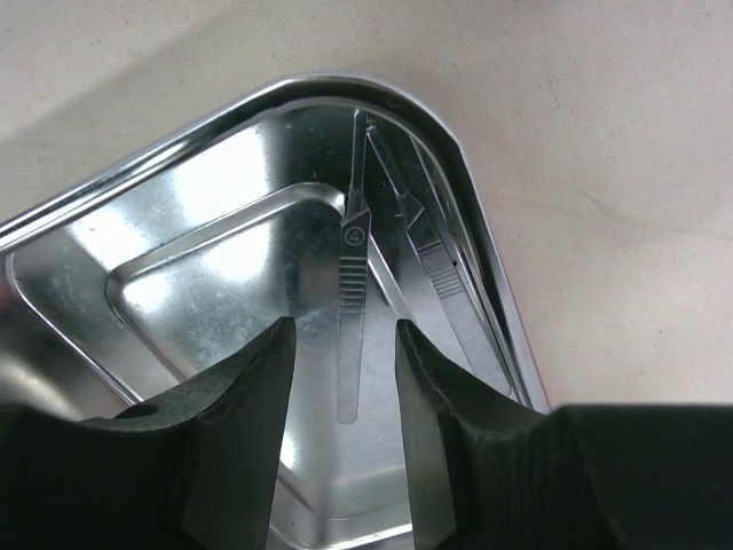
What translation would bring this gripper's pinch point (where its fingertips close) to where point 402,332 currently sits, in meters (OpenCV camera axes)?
(0.018, -0.002, -0.020)

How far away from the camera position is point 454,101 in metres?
0.119

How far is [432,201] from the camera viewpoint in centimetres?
13.6

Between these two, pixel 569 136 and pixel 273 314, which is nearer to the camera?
pixel 569 136

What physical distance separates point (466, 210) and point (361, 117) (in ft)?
0.156

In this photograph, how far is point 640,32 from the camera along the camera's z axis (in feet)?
0.366

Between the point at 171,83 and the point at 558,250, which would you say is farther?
the point at 558,250

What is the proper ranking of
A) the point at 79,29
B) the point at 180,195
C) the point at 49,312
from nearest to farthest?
the point at 79,29, the point at 180,195, the point at 49,312

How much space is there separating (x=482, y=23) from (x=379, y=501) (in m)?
0.213

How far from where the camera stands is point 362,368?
173 mm

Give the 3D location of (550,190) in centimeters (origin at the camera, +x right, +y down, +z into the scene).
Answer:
(5.7, -2.5, 13.4)

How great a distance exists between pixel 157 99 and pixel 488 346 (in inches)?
5.38

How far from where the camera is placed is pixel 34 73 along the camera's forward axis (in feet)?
0.370

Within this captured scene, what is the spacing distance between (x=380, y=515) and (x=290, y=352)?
0.143 m

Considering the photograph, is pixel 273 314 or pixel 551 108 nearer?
pixel 551 108

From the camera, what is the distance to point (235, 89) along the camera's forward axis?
11.7 centimetres

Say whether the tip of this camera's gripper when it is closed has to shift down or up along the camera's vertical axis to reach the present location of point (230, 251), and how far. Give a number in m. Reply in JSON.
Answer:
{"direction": "up", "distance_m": 0.026}

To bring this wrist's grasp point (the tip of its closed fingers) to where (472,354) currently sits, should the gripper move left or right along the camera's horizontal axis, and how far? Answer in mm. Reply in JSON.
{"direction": "right", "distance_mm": 49}

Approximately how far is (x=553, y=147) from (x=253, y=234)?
0.093 meters

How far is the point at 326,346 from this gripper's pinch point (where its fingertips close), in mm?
20

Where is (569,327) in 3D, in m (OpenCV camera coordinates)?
(0.076, 0.020, 0.164)

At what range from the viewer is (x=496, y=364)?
0.573 feet

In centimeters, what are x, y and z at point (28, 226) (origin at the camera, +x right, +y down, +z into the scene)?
(-6.8, -0.9, 8.9)

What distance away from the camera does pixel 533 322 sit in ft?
0.532

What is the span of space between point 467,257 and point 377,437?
0.096 meters

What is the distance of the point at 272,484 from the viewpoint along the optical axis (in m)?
0.112

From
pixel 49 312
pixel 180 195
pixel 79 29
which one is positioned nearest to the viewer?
pixel 79 29
